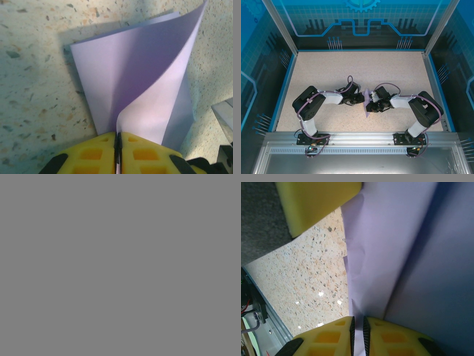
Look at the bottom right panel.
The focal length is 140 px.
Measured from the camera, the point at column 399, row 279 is 6.8 cm away.
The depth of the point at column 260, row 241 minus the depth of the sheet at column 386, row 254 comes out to -2.2 cm.
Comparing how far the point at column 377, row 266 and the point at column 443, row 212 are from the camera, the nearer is the point at column 443, row 212.
